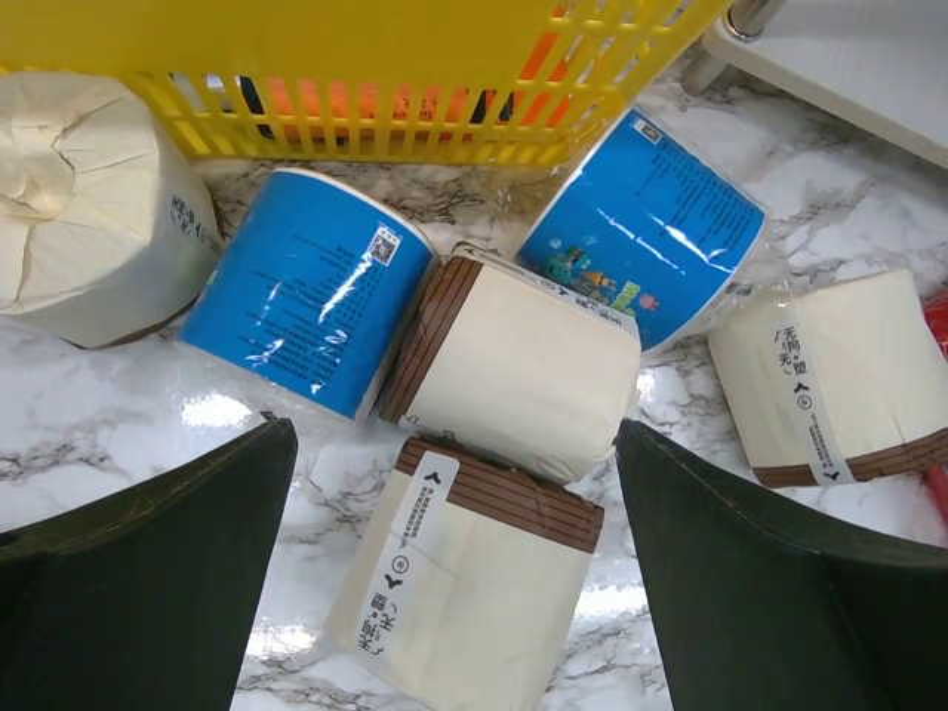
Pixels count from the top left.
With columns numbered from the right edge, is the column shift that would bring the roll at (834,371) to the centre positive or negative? positive
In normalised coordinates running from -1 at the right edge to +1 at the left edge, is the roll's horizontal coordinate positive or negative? negative
